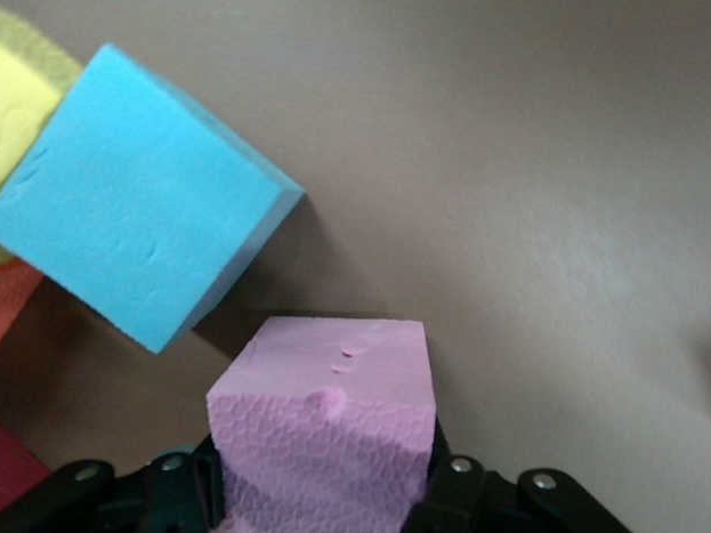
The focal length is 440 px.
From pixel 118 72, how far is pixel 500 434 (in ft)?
0.640

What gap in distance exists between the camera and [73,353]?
185 mm

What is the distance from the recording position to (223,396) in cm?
11.5

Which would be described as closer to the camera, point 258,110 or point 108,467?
point 108,467

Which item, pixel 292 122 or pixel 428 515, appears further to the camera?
pixel 292 122

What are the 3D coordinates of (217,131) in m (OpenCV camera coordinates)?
(-0.037, -0.036, 0.119)

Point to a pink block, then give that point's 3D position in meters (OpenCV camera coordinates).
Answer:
(324, 447), at (-0.008, 0.048, 0.116)

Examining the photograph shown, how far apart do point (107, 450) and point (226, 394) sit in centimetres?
11.7

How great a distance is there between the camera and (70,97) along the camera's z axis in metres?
0.115

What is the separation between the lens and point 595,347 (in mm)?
190

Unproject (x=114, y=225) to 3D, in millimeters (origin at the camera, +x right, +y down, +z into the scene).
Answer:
(-65, -11, 120)

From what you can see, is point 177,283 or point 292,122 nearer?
point 177,283

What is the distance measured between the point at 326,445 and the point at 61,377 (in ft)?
0.448

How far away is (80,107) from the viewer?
115mm

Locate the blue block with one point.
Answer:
(136,236)

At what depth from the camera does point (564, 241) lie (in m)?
0.182

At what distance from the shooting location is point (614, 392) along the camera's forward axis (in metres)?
0.194

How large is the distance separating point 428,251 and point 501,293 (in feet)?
0.119

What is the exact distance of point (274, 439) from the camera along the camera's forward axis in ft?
0.383
